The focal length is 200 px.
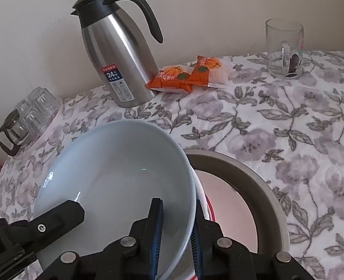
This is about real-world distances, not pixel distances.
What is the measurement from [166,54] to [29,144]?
0.507m

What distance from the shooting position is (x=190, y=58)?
1.682ft

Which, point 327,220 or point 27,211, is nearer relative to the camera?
point 327,220

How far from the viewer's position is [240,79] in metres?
0.386

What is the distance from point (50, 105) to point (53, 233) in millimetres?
579

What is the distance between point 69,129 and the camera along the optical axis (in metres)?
0.483

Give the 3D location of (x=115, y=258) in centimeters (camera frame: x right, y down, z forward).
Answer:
(-2.2, 4.6, 6.5)

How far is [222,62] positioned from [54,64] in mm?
530

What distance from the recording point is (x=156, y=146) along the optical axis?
127 millimetres

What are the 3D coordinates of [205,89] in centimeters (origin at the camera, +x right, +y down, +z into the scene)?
(6.9, -10.6, 39.6)

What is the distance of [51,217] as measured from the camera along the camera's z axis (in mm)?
97

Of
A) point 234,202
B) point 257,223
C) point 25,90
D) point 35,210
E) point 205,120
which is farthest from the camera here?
point 25,90

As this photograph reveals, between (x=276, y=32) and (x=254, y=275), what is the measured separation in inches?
15.01

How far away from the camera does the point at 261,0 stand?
0.361 meters

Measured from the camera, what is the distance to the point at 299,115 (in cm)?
28.4

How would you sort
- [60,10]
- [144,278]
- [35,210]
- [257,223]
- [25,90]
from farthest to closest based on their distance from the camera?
[25,90], [60,10], [257,223], [35,210], [144,278]

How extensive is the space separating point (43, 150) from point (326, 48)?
876 mm

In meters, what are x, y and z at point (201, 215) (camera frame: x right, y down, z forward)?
(0.015, 0.038, 0.092)

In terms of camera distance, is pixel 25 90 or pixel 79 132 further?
pixel 25 90

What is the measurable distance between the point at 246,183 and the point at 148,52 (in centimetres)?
33.8

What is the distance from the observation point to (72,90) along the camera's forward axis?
2.025ft

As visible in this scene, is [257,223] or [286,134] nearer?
[257,223]

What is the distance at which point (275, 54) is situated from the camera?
32.6 cm
